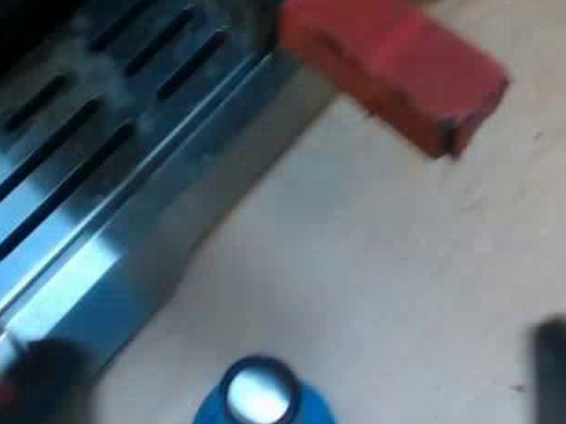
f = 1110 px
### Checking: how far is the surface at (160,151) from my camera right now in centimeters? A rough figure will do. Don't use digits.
Thirty-seven centimetres.

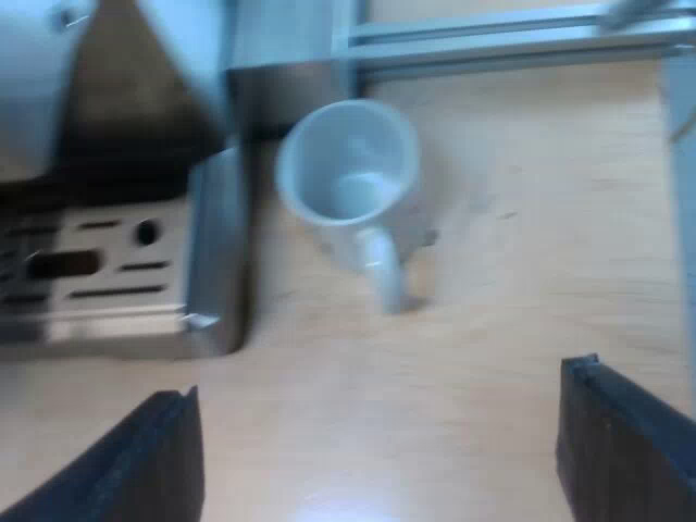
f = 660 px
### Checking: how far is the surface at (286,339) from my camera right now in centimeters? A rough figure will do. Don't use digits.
Forty-six centimetres.

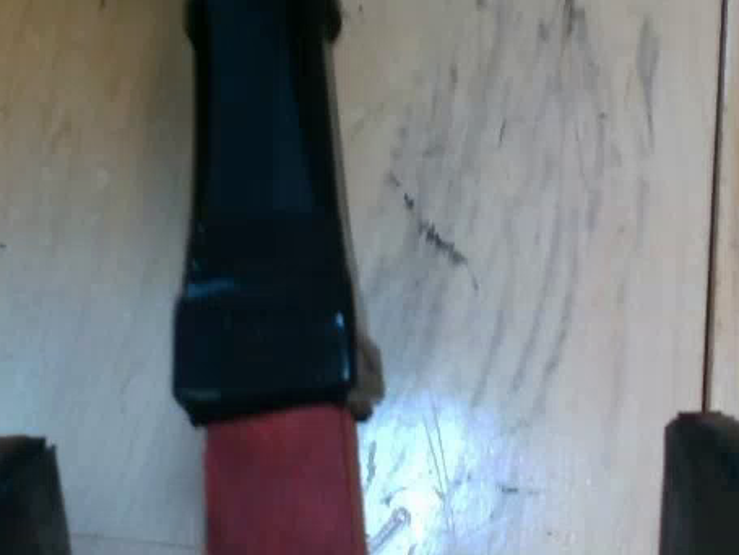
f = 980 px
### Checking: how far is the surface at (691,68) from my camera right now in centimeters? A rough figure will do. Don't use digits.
Twenty-eight centimetres.

